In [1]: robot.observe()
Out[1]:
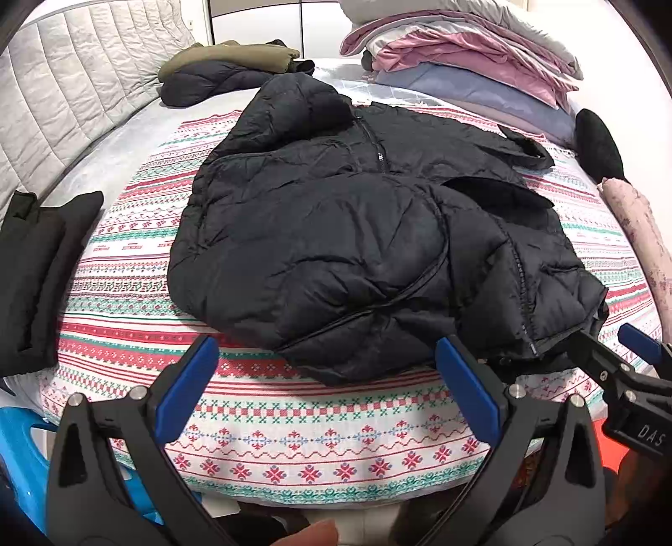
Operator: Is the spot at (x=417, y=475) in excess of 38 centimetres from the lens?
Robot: No.
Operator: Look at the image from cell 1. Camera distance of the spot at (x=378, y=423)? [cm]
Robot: Estimated at 18.3 centimetres.
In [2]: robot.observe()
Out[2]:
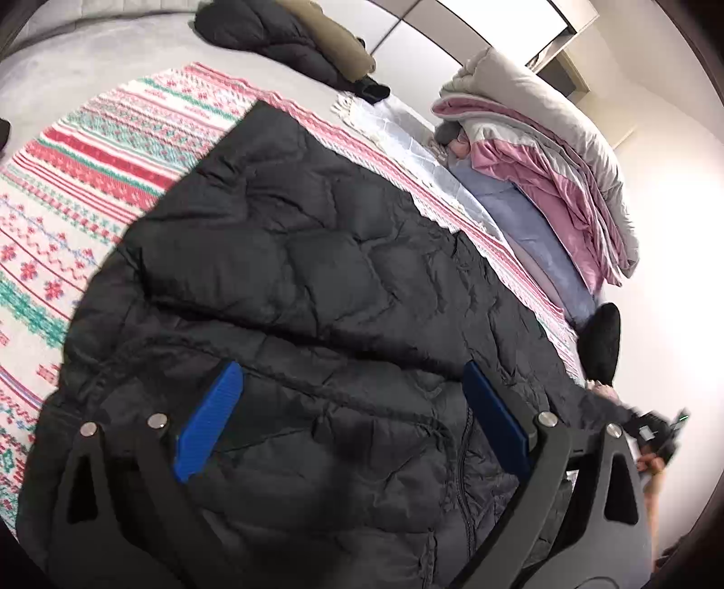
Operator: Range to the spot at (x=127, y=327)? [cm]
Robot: That's 10.3 centimetres.
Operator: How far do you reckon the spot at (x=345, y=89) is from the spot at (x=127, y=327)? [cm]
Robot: It comes to 72.0 centimetres.
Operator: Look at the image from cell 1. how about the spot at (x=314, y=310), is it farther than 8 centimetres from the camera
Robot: Yes.
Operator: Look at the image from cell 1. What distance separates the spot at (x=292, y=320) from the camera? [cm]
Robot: 15.8 centimetres, roughly.
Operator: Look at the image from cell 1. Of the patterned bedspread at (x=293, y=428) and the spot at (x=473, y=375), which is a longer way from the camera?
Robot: The patterned bedspread at (x=293, y=428) is the farther one.
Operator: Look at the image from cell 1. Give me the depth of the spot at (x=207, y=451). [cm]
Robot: Roughly 16.1 centimetres from the viewpoint.
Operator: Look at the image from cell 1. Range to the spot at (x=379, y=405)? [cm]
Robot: That's 19.3 centimetres.
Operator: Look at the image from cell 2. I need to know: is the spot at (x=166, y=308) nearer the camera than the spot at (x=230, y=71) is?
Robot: Yes.
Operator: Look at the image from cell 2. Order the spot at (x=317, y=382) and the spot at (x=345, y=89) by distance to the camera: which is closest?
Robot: Should be the spot at (x=317, y=382).
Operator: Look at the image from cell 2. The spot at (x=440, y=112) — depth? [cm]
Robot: Around 54.1 centimetres.
